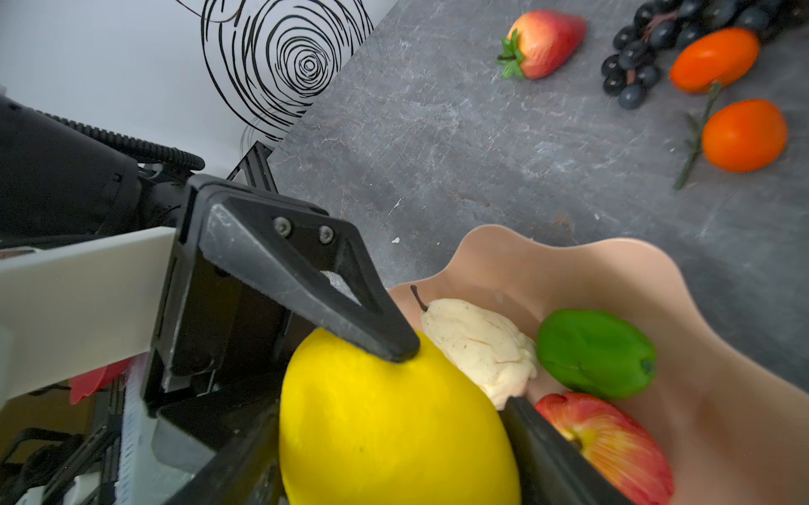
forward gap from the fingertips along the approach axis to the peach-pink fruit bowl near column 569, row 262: 110 mm
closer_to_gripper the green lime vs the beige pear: the beige pear
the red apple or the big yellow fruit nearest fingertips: the big yellow fruit
